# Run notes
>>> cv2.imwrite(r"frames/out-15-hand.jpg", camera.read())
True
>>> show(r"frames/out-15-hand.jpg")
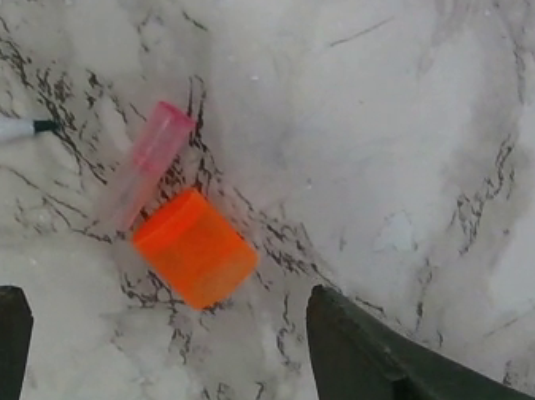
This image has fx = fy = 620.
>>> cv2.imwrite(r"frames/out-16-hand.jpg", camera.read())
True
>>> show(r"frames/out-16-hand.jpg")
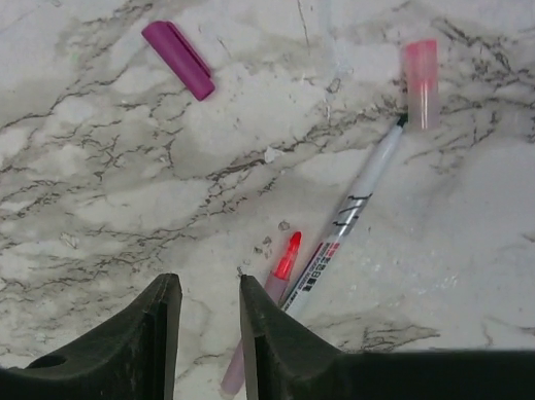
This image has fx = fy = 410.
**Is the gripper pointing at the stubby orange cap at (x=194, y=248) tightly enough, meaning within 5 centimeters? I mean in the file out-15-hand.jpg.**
Yes

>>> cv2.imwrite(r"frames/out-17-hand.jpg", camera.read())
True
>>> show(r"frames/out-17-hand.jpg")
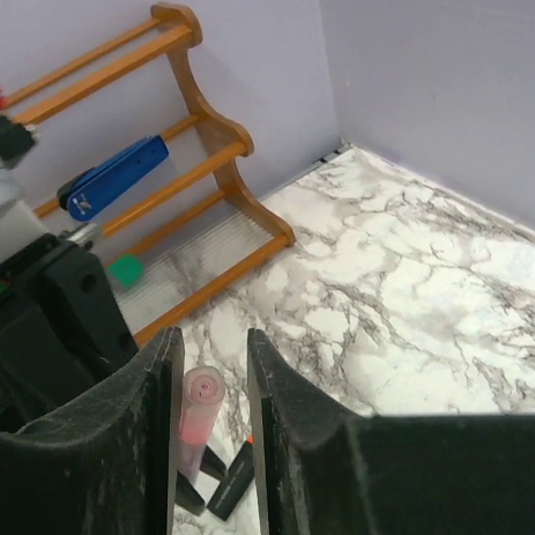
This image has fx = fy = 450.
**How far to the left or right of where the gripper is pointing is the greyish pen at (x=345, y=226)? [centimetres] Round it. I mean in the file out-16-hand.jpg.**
7 centimeters to the right

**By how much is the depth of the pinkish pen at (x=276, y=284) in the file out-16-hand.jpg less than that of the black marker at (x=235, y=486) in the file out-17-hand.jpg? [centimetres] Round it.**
21 centimeters

